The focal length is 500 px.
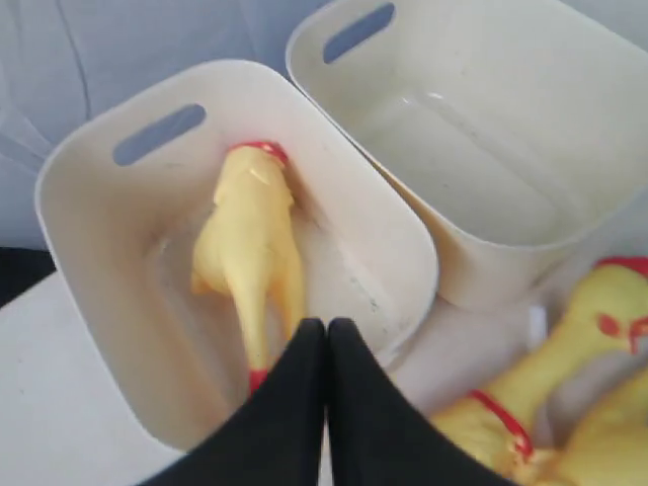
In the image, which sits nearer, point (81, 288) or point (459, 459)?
point (459, 459)

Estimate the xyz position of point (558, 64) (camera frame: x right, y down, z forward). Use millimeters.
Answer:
(176, -117, 376)

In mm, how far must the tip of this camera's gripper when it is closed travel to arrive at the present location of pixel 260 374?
203

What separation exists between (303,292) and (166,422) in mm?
155

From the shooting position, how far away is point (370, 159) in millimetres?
301

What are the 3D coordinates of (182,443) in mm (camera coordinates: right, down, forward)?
(-67, 107, 241)

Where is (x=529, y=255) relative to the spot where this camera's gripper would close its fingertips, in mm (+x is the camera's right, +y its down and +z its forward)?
(110, -13, 152)

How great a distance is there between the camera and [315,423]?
78 millimetres

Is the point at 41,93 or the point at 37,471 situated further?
the point at 41,93

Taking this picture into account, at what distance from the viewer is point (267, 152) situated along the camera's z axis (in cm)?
40.4

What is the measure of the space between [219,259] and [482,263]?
17.7 cm

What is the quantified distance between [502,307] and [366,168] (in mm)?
172

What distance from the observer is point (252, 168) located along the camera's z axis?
38.3cm

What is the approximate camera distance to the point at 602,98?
355 mm

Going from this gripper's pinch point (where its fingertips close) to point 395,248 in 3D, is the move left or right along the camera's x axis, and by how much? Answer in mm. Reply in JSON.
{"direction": "right", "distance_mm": 44}

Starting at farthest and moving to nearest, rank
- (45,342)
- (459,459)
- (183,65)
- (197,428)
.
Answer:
(183,65) → (45,342) → (197,428) → (459,459)

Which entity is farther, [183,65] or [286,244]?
[183,65]

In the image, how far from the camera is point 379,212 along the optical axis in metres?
0.311

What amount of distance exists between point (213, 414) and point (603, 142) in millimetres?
343

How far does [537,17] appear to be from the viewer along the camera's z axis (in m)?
0.371

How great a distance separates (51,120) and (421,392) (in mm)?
431

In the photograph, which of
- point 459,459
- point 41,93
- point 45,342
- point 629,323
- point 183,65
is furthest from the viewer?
point 183,65

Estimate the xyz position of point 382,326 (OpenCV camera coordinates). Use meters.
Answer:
(0.047, 0.084, 0.395)

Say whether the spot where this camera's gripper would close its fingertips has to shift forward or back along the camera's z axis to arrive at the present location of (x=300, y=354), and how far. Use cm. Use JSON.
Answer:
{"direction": "back", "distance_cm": 2.4}

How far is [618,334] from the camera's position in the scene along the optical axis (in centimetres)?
32.0

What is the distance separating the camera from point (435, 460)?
6.4cm

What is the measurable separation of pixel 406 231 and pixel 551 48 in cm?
20.2
